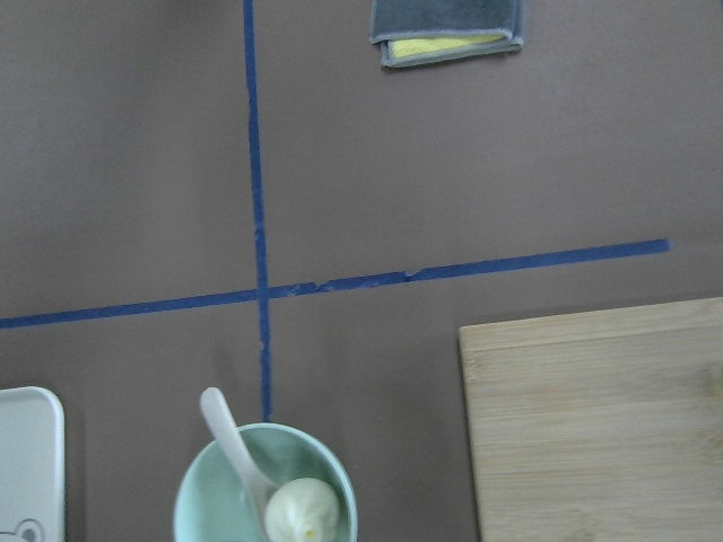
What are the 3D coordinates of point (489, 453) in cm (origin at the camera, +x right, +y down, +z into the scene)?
(9.2, 13.4, 38.0)

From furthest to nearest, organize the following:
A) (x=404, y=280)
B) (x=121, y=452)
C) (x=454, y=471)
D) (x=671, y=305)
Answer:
(x=121, y=452) → (x=404, y=280) → (x=454, y=471) → (x=671, y=305)

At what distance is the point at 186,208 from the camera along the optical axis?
0.49 meters

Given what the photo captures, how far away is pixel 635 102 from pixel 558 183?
87 mm

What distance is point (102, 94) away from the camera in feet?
1.74

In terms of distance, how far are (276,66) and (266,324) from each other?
0.24 meters

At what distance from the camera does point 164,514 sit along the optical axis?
1.462ft

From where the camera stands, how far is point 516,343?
0.39 metres

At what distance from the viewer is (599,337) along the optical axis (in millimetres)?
376

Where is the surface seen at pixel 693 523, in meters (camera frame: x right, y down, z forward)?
(0.219, 0.169, 0.344)

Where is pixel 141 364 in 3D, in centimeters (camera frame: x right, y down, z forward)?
(-20.0, 8.6, 47.3)

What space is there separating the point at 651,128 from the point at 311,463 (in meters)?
0.37

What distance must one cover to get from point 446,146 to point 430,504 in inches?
11.29

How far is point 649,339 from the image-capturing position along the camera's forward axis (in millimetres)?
368

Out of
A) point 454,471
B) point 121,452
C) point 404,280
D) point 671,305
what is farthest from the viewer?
point 121,452

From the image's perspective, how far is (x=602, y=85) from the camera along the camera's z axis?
41.9 centimetres

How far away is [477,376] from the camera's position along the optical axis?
0.39m

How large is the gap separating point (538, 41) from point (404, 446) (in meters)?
0.35

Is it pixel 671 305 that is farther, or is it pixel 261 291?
pixel 261 291

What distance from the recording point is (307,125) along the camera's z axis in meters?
0.47

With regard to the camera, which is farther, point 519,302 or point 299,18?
point 299,18

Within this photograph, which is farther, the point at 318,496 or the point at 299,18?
the point at 299,18

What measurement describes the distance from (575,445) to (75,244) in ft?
1.56
